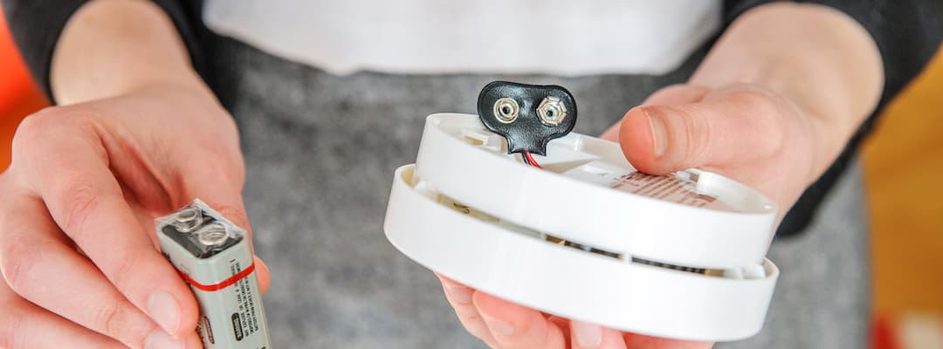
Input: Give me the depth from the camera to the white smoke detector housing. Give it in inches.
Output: I'd say 13.0 in.
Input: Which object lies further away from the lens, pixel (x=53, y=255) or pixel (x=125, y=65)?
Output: Pixel (x=125, y=65) is further.
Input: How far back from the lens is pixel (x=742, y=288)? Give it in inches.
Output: Looks like 13.6 in.
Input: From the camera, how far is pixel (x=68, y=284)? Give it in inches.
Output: Roughly 13.8 in from the viewpoint.
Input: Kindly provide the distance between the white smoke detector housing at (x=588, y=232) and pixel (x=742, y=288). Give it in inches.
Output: Close to 1.9 in.
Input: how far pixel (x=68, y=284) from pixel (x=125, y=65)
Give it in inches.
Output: Somewhere around 5.5 in.
